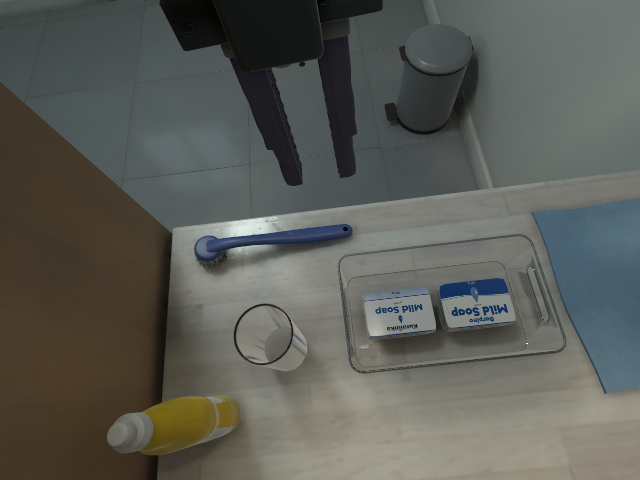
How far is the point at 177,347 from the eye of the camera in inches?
21.46

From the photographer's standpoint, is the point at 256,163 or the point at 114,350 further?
the point at 256,163

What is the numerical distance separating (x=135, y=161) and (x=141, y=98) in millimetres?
390

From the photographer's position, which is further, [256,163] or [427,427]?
[256,163]

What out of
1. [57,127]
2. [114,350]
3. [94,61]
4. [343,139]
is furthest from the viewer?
[94,61]

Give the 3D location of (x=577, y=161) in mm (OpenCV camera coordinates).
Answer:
(661, -202, 955)

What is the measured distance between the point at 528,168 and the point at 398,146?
611 mm

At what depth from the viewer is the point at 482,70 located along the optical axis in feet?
4.696

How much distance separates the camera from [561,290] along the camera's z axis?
526 mm

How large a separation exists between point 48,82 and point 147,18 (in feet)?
2.144

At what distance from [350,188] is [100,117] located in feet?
4.398

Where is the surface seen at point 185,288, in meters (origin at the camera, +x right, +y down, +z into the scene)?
(-0.209, 0.076, 0.579)

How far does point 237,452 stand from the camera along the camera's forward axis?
1.596 feet

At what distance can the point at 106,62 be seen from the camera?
6.700 feet

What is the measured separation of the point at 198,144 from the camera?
1.776 meters

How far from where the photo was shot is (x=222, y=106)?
72.97 inches

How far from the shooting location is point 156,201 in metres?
1.673

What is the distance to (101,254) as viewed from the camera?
44.5 centimetres

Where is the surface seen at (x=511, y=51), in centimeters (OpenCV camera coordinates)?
(62.2, -61.2, 120.7)

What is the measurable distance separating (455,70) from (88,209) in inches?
52.79

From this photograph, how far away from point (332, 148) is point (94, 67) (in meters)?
1.433

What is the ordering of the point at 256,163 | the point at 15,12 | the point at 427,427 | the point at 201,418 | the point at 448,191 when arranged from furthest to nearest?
1. the point at 15,12
2. the point at 256,163
3. the point at 448,191
4. the point at 427,427
5. the point at 201,418

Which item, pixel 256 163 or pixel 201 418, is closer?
pixel 201 418
